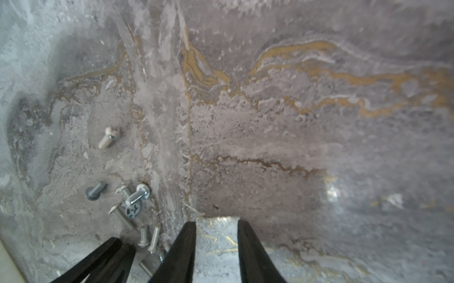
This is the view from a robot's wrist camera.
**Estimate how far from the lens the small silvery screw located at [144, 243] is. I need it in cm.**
about 12.8 cm

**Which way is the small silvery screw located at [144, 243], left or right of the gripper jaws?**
left

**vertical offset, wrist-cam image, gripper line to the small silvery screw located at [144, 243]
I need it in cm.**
down 4.0 cm

